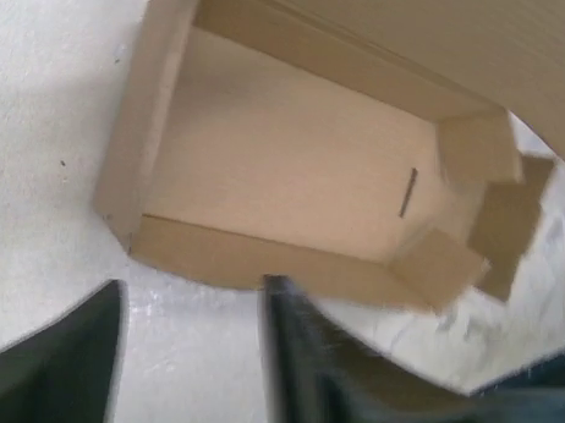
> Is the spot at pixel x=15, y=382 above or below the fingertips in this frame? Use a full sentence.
The spot at pixel x=15, y=382 appears below the fingertips in the frame.
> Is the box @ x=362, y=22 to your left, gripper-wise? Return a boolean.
false
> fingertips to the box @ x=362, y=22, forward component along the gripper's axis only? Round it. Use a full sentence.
The approach-axis offset between the TCP and the box @ x=362, y=22 is 11 cm.
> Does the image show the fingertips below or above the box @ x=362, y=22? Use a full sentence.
In the image, the fingertips are below the box @ x=362, y=22.
